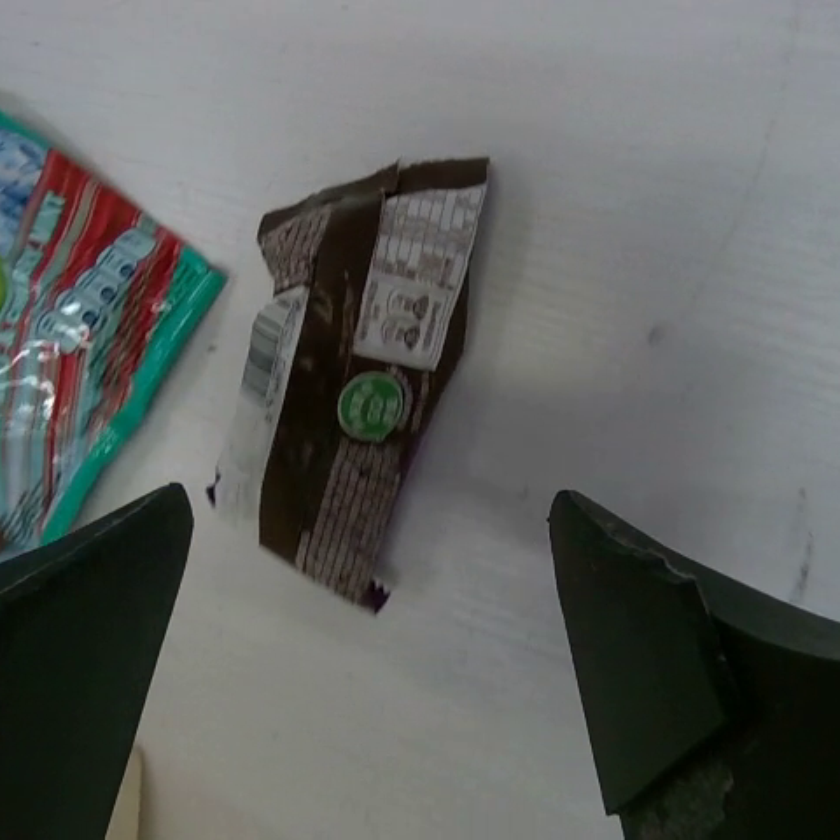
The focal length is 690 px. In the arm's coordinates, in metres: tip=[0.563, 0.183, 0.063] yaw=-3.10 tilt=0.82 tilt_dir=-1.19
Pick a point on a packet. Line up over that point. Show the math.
Packet: at (356, 342)
Spot straight below the gripper: (403, 486)
Error right in the image ≈ -0.007 m
Error up in the image ≈ 0.035 m
Image right, in the arm's axes = (cos(yaw), sin(yaw)) = (cos(-3.10), sin(-3.10)) = (-0.999, -0.042)
Image up, in the arm's axes = (-sin(yaw), cos(yaw)) = (0.042, -0.999)
Move = error right · image right + error up · image up = -0.007 · (-0.999, -0.042) + 0.035 · (0.042, -0.999) = (0.008, -0.035) m
New position = tip + move = (0.563, 0.183) + (0.008, -0.035) = (0.571, 0.148) m
Length of the move = √(0.008² + (-0.035)²) = 0.036 m
Lined up before the move (within 0.02 m)? 0.036 ≥ 0.02, so no
